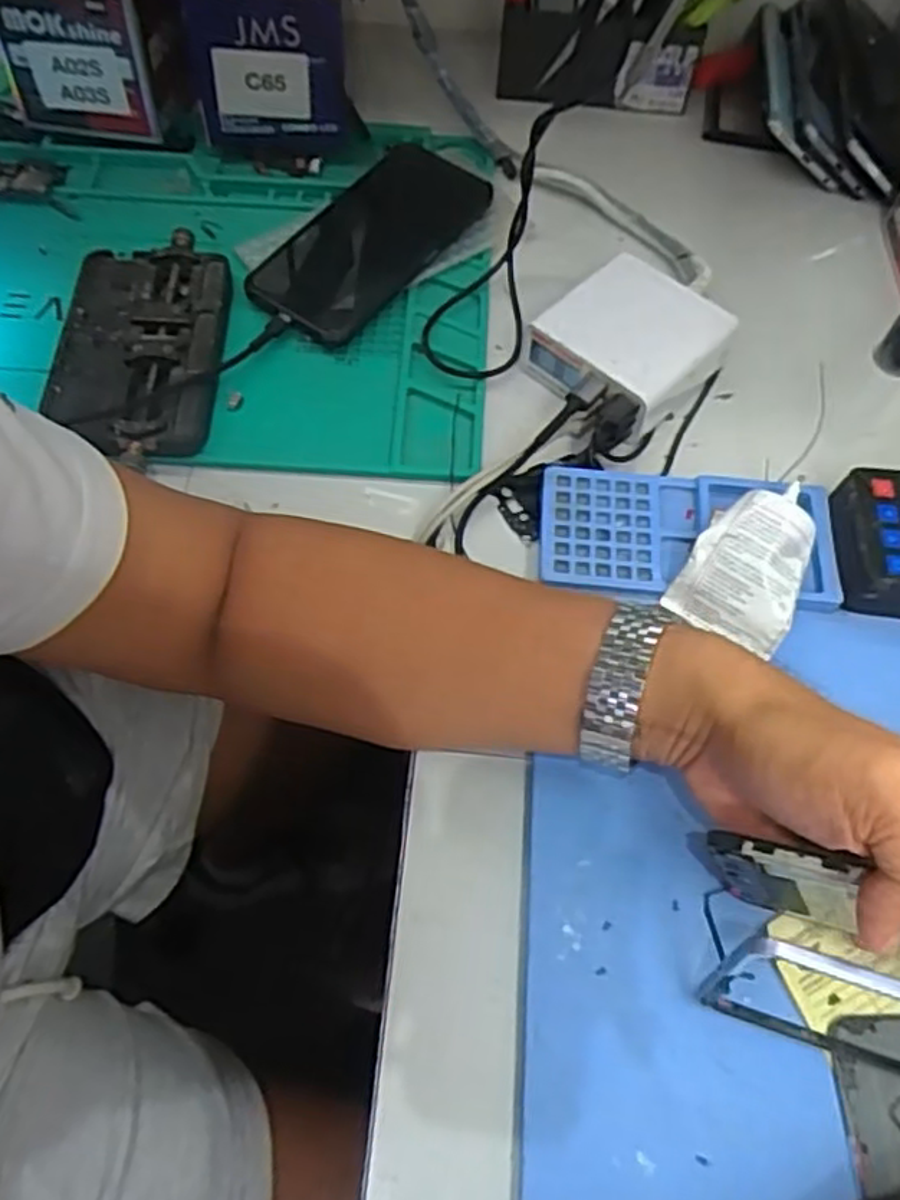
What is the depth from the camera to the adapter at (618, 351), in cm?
50.4
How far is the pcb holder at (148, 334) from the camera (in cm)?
50.1
